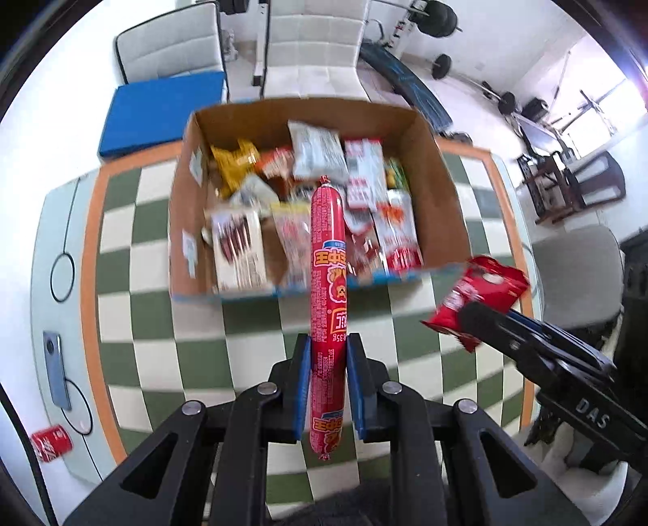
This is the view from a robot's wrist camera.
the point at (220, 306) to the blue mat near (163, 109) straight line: 71.0 centimetres
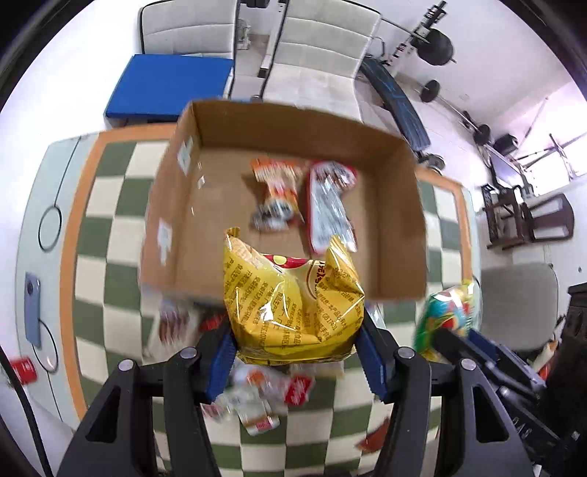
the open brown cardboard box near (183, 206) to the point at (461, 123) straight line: 280.7 centimetres
